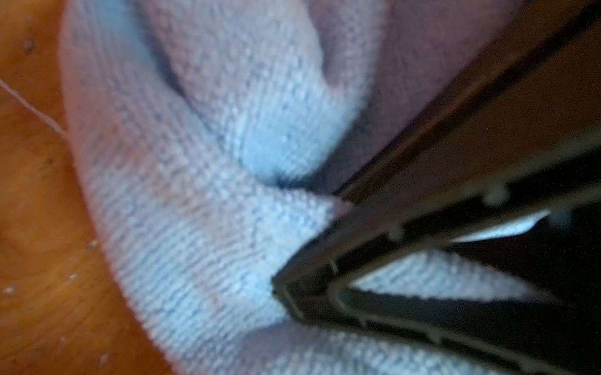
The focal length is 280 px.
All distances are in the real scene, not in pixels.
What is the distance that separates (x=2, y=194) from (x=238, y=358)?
8.5 cm

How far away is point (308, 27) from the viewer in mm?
65

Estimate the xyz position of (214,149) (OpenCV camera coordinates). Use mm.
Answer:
(-18, -7, 59)

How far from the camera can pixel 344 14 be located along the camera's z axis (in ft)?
0.23

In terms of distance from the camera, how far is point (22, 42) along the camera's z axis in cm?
8.7

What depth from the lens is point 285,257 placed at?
0.201 ft

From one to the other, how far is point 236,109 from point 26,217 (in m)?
0.08

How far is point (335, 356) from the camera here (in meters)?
0.06

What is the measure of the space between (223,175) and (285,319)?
0.04 metres

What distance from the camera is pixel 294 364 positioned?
6.2 cm

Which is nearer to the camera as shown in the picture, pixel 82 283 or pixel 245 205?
pixel 245 205

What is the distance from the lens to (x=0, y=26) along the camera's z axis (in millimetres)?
85

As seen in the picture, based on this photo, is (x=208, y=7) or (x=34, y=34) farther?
(x=34, y=34)

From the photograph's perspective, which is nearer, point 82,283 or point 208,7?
point 208,7

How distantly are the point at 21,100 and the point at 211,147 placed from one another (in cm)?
7.6

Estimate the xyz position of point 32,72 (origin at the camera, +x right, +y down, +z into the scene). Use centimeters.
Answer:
(-8.7, -3.5, 8.6)

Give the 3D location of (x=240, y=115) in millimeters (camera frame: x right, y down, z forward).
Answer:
(-13, -14, 59)

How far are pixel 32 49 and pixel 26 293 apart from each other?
0.239 feet

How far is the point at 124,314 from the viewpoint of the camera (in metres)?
0.08

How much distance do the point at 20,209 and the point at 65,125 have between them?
1.09 inches

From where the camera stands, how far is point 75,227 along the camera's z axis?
0.08 m
